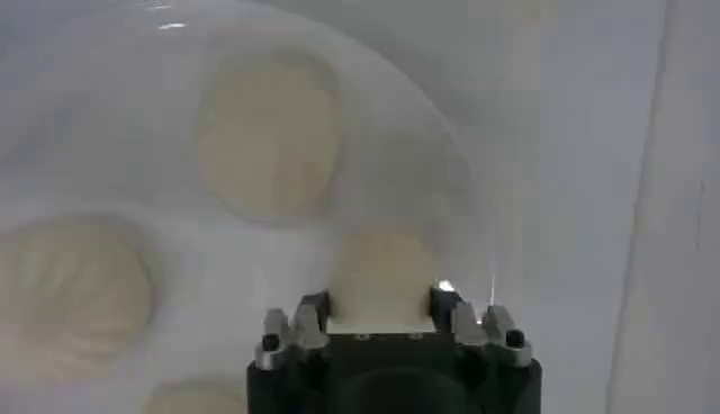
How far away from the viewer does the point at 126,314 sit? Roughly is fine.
Depth: 8 in.

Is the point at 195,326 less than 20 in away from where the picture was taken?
Yes.

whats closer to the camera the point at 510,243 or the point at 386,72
The point at 386,72 is the nearer one.

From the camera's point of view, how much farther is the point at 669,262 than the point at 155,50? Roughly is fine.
Around 4 in deeper.

